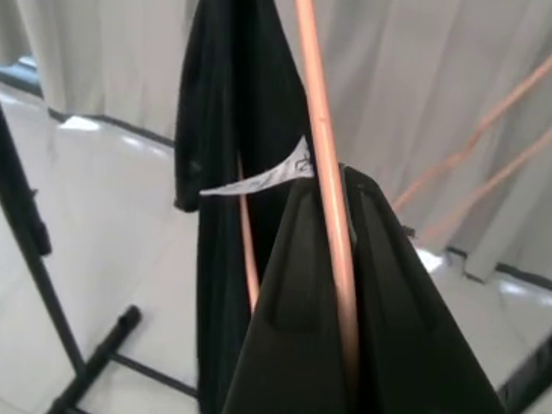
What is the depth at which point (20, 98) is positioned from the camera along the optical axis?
1.74m

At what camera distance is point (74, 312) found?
1228 millimetres

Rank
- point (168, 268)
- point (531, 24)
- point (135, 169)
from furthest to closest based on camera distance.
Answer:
1. point (135, 169)
2. point (168, 268)
3. point (531, 24)

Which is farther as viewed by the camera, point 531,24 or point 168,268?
point 168,268

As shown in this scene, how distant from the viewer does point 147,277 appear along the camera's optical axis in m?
1.32

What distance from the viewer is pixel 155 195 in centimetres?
152.0

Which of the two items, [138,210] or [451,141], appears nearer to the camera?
[451,141]

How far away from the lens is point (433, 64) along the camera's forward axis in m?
1.17

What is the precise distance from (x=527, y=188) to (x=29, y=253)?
1096mm

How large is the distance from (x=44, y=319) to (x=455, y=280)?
1.11 metres

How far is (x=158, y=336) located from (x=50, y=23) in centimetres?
97.1

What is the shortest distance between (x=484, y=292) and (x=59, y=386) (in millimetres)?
1130

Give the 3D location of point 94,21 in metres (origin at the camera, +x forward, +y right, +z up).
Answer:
(1.460, -0.542, 0.554)

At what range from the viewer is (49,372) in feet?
3.65

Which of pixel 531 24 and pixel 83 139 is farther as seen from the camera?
pixel 83 139

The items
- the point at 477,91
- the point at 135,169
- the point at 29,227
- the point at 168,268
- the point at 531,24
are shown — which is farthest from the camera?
the point at 135,169

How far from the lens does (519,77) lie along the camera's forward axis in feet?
3.58

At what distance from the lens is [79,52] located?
1.53 m

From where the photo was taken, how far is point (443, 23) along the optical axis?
108.8 cm

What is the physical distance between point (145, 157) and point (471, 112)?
100.6 centimetres

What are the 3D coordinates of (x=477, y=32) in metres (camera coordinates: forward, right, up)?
(1.074, 0.452, 0.393)

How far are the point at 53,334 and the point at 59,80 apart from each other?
836 millimetres

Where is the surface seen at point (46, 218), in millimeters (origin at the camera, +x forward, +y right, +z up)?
(1420, -659, -32)
